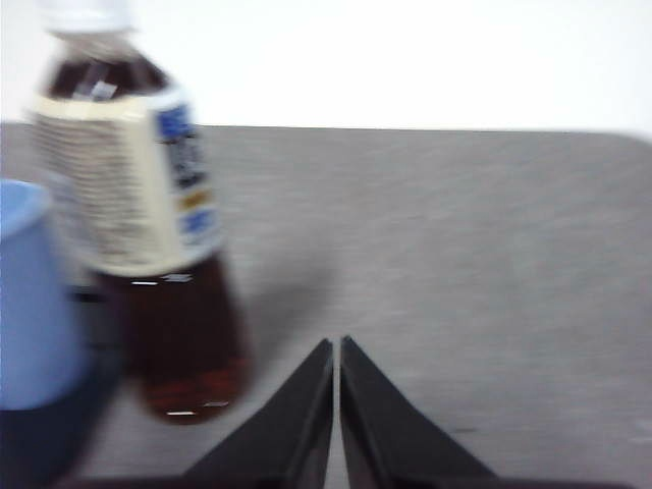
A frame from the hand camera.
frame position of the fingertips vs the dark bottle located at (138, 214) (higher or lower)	lower
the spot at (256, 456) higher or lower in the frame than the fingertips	lower
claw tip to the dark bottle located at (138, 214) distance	0.111 m
